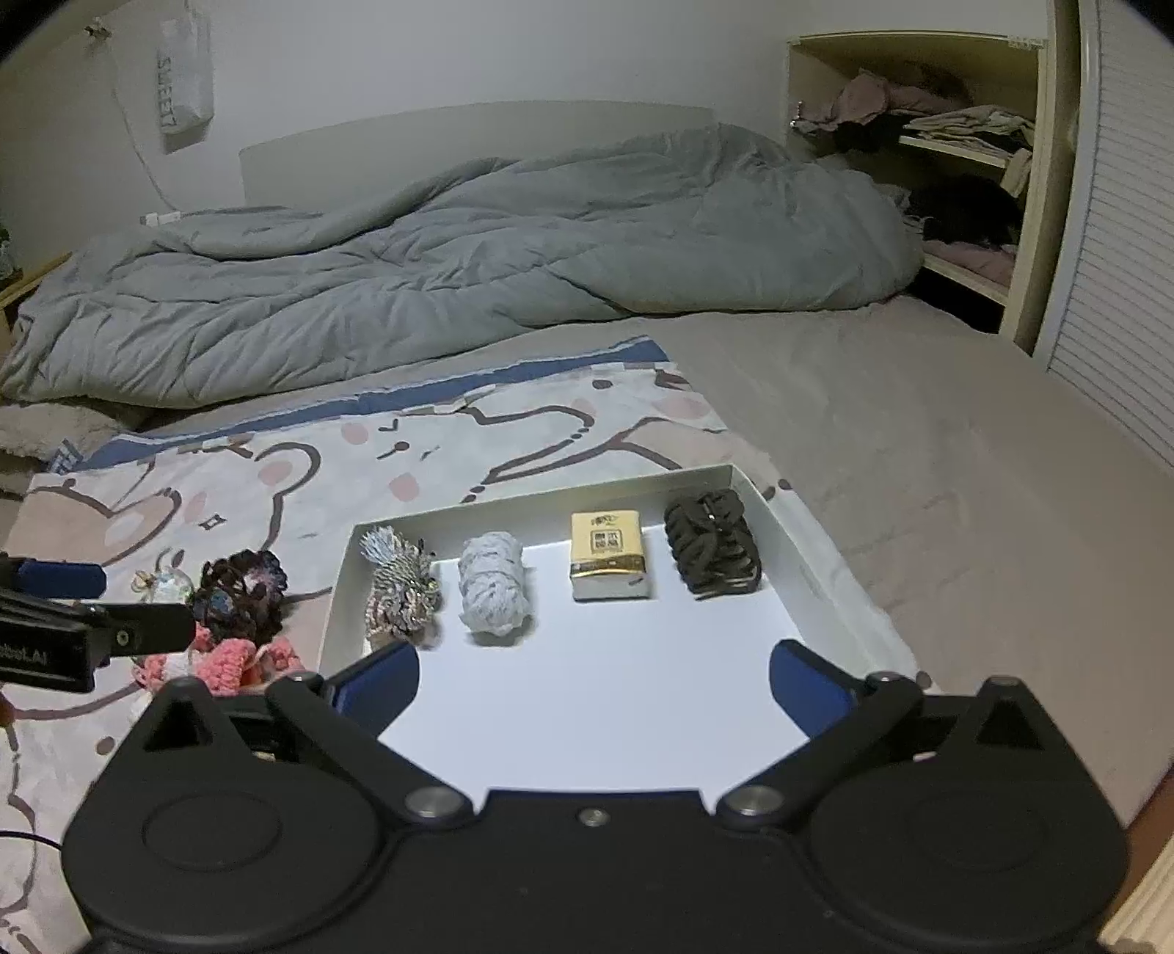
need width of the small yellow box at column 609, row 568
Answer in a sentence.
The width of the small yellow box at column 609, row 568 is 0.052 meters.
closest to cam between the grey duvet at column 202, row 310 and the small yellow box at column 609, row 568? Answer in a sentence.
Of the two, the grey duvet and the small yellow box at column 609, row 568, the one nearest the camera is the small yellow box.
